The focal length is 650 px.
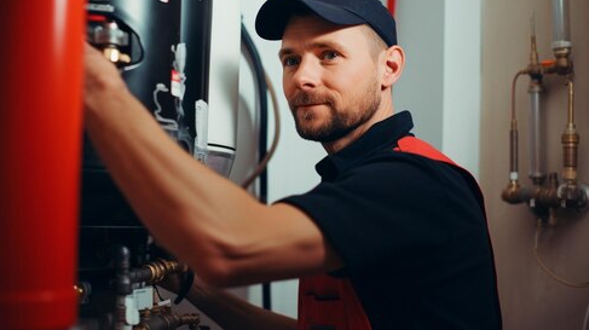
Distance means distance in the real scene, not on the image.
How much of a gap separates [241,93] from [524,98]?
0.74 m

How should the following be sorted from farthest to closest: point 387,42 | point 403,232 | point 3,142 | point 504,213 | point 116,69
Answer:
point 504,213, point 387,42, point 403,232, point 116,69, point 3,142

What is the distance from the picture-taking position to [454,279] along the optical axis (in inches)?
42.5

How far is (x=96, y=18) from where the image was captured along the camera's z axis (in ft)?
2.70

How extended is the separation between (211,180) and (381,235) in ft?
0.88

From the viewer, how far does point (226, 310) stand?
1.44 metres

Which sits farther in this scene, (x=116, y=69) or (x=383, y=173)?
(x=383, y=173)

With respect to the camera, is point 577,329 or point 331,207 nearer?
point 331,207

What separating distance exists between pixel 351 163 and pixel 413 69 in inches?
33.3

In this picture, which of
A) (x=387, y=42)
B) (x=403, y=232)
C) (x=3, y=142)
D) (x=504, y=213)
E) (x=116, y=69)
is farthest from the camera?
(x=504, y=213)

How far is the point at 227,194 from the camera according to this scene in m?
0.77

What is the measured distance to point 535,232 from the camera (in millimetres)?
1615

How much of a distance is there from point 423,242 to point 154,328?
44 centimetres

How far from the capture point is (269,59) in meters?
1.63

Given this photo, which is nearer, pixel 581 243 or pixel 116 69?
pixel 116 69

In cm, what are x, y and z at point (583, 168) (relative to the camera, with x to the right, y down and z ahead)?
(65, 1, 147)

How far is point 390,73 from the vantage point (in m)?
1.41

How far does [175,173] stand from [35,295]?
272 millimetres

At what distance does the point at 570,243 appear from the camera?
150 centimetres

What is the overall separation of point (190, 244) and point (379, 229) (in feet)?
0.90

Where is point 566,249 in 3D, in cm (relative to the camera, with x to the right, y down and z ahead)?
(63, 20, 151)

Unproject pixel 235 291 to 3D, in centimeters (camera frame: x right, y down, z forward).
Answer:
(-14, 31, 159)

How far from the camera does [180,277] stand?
126 cm
